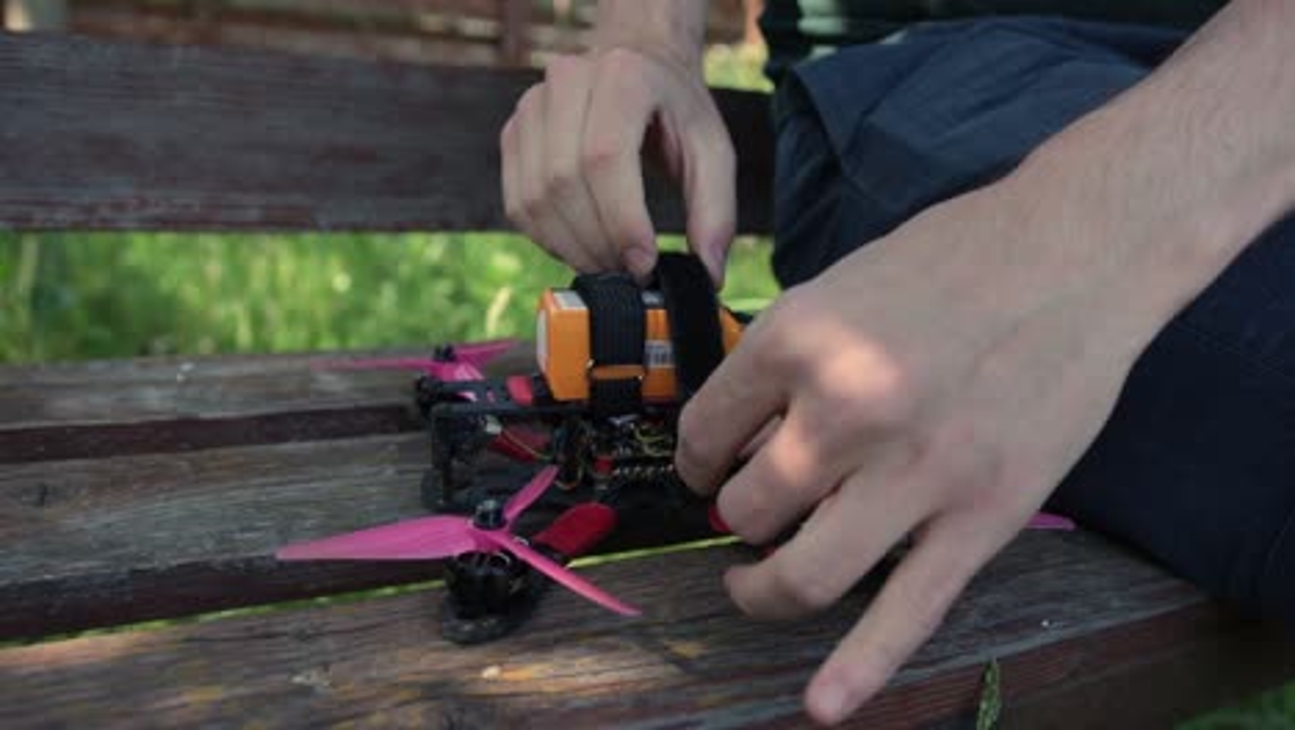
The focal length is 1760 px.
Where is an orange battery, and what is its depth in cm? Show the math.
Location: (576, 347)
Edge pixels: (538, 344), (731, 347)
Apparent span = sqrt((731 - 538)**2 + (347 - 344)**2) = 193 px
Actual span ~ 6.8 cm
Distance = focal length * actual span / apparent span = 1760 * 6.8 / 193 = 62.0 cm
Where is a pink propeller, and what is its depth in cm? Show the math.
Location: (455, 543)
Edge pixels: (283, 548), (637, 612)
Apparent span = sqrt((637 - 283)**2 + (612 - 548)**2) = 360 px
Actual span ~ 11.8 cm
Distance = focal length * actual span / apparent span = 1760 * 11.8 / 360 = 57.7 cm
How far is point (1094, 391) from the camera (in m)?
0.534
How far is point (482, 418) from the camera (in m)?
0.627
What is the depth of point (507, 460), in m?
0.692
